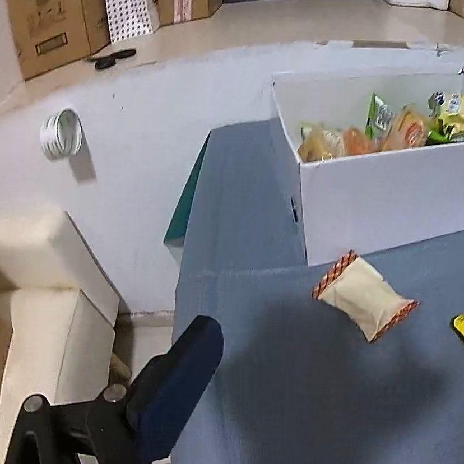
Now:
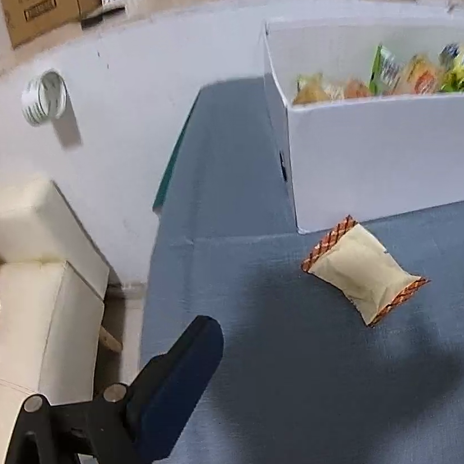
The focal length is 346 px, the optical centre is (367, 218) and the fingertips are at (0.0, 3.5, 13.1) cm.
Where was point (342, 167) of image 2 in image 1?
[344, 210]
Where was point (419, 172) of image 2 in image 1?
[410, 211]
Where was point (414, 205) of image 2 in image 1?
[407, 239]
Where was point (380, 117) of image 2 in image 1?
[376, 169]
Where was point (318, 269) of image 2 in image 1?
[326, 296]
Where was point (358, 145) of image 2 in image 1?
[358, 192]
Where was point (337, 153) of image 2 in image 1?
[341, 199]
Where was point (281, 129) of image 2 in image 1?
[290, 175]
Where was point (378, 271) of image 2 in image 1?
[377, 296]
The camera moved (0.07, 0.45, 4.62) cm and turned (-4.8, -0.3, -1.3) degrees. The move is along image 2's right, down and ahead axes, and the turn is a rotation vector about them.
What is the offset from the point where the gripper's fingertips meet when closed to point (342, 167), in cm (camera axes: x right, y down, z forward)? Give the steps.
Same point in image 1: (344, 210)
Lens distortion: too large to triangulate
Estimated depth ≈ 23.6 cm
Right of the camera = (x − centre x) × depth / focal length = (342 − 367) × 23.6 / 346 = -1.7 cm
Down from the camera = (y − centre y) × depth / focal length = (167 − 218) × 23.6 / 346 = -3.5 cm
From the fingertips = (right, down, depth) − fingertips = (-1.7, -3.5, 23.6) − (0.0, 3.5, 13.1) = (-1.7, -7.0, 10.5) cm
Is that point where the fingertips would close? no
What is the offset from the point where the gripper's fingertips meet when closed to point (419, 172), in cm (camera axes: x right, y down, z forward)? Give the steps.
Same point in image 1: (410, 211)
Lens distortion: too large to triangulate
Estimated depth ≈ 26.6 cm
Right of the camera = (x − centre x) × depth / focal length = (419 − 367) × 26.6 / 346 = 4.0 cm
Down from the camera = (y − centre y) × depth / focal length = (172 − 218) × 26.6 / 346 = -3.5 cm
From the fingertips = (right, down, depth) − fingertips = (4.0, -3.5, 26.6) − (0.0, 3.5, 13.1) = (4.0, -7.0, 13.5) cm
Is that point where the fingertips would close? no
